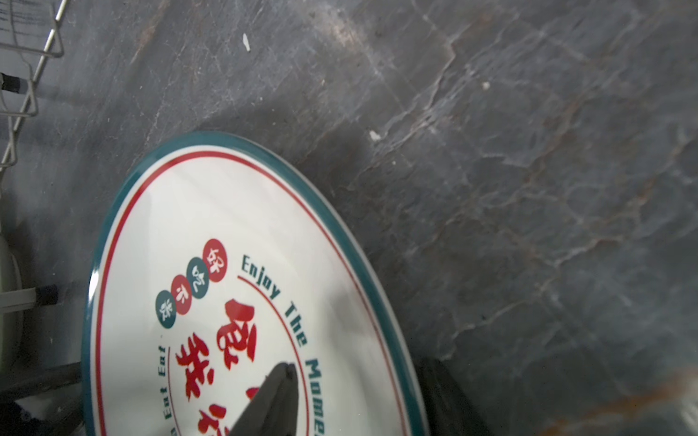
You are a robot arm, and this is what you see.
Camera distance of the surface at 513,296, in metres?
about 0.086 m

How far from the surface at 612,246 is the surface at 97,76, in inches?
about 12.1 in

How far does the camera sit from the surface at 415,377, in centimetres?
about 8.5 cm

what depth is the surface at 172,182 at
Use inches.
about 5.5 in

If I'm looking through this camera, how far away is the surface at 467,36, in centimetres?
about 8.9 cm

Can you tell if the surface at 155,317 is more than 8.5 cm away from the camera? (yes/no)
yes

